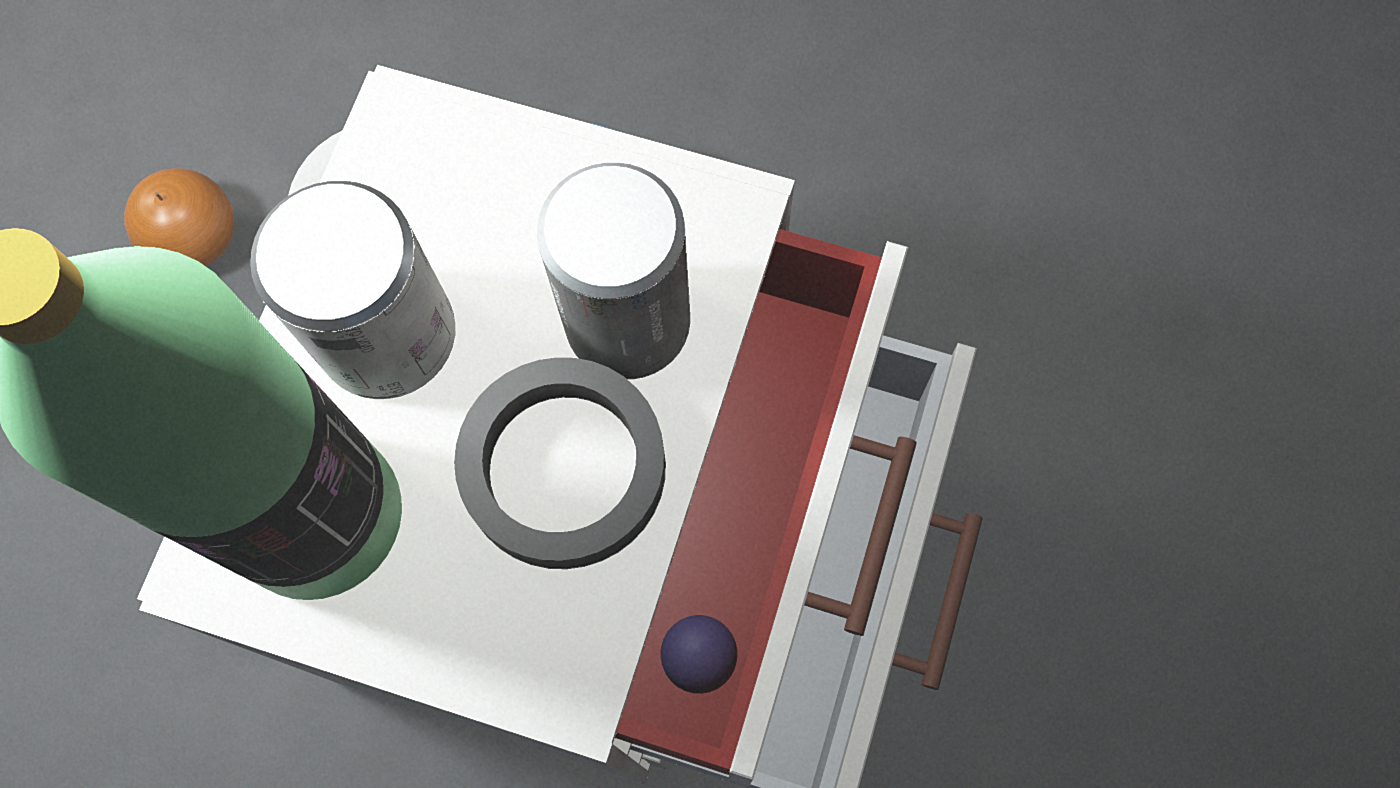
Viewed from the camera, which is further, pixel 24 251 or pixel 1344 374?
pixel 1344 374

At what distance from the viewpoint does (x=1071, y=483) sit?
41.24 inches

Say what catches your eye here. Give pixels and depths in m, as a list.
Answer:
- can (618, 266): 0.592 m

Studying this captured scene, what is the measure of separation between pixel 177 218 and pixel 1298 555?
896mm

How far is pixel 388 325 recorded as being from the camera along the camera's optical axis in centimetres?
62.0

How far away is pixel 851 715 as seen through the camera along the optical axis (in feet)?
2.60

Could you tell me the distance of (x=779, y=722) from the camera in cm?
87.2

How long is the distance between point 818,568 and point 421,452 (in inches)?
12.42

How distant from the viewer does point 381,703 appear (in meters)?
1.00

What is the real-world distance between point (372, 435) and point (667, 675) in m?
0.21

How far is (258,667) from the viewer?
3.327ft

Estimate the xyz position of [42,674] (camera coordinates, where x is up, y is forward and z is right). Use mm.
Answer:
(-210, 1015, -492)

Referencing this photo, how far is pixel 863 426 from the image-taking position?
0.93m

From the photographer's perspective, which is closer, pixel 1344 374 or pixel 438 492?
pixel 438 492

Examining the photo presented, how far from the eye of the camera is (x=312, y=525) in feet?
1.88

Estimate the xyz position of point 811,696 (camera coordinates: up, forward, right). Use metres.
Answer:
(-0.196, 0.877, 0.072)

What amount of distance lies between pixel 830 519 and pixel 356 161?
1.268 feet
